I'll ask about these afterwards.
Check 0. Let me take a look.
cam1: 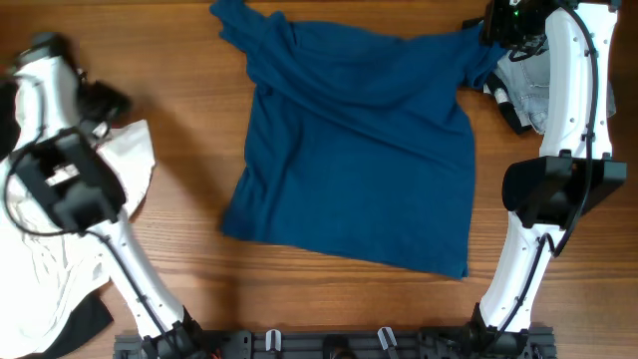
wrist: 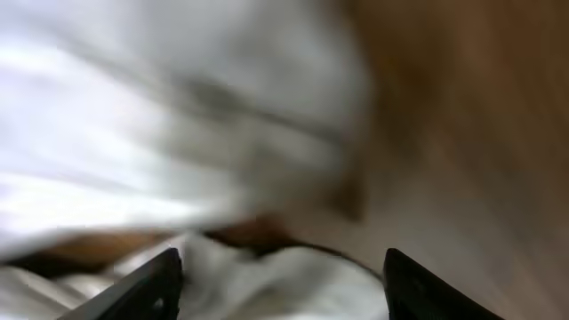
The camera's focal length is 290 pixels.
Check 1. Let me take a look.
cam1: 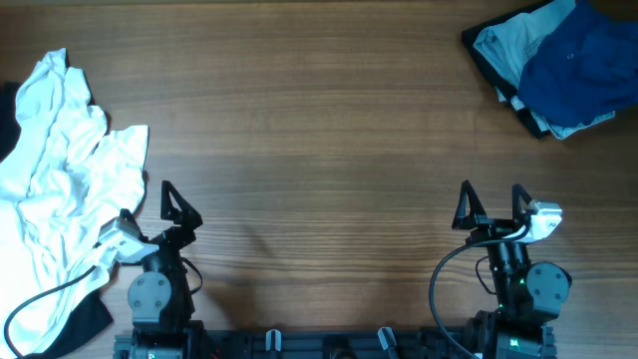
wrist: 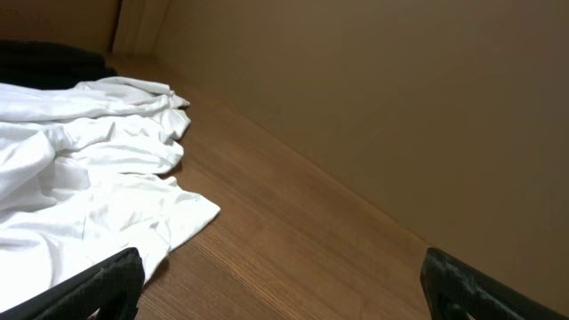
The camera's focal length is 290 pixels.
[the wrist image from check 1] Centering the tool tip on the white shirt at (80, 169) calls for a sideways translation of 8 inches to the left.
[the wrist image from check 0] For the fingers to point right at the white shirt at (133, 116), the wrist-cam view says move up.
